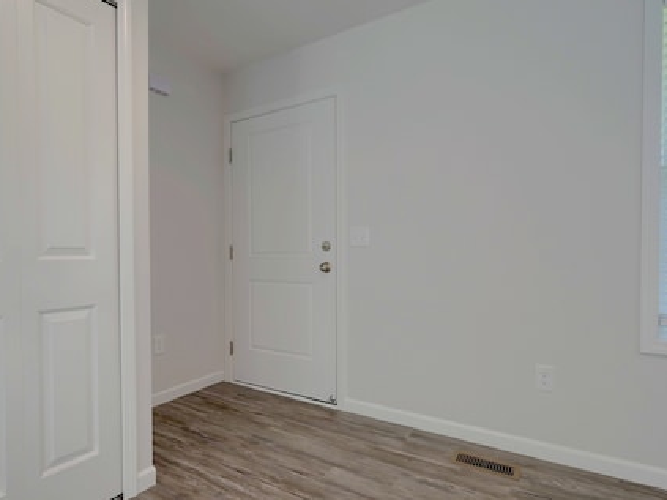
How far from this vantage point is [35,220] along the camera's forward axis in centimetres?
136

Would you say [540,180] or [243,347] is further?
[243,347]

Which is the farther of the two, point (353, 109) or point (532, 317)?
point (353, 109)

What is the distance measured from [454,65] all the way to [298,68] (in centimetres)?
107

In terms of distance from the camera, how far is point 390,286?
2.69 meters

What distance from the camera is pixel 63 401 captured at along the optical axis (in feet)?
4.71

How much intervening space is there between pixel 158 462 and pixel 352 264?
162 cm

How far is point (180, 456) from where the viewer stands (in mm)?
2036

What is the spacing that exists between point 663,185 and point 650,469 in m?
1.28

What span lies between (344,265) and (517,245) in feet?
3.34

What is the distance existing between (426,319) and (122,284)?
5.66 feet

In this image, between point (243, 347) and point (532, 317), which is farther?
point (243, 347)

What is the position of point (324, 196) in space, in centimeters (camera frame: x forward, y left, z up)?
(290, 9, 37)

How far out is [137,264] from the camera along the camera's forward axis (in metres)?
1.70

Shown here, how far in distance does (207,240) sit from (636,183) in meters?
2.59

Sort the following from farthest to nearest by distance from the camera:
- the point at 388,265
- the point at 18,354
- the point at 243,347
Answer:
the point at 243,347, the point at 388,265, the point at 18,354

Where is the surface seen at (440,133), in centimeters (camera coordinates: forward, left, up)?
(255, -60, 68)

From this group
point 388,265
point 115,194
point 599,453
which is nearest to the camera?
point 115,194

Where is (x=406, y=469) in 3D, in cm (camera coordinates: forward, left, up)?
(209, -34, -107)

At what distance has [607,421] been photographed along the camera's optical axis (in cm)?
217

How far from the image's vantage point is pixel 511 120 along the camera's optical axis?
238 centimetres

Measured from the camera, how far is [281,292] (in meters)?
3.07

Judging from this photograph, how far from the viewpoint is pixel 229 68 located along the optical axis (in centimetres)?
322
